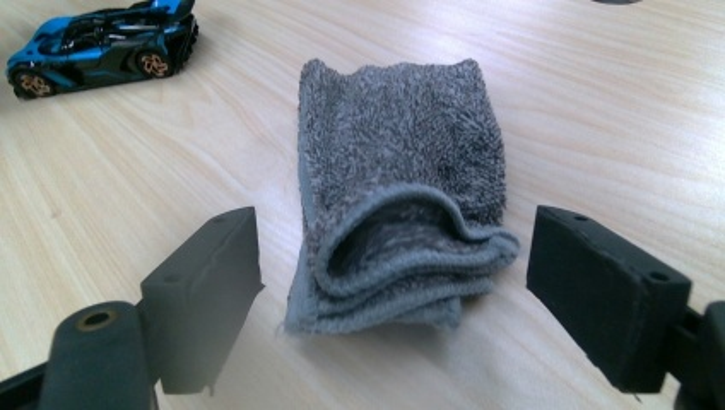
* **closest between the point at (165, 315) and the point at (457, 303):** the point at (165, 315)
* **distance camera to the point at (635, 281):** 0.06 m
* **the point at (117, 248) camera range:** 0.19 m
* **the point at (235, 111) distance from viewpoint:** 0.24 m
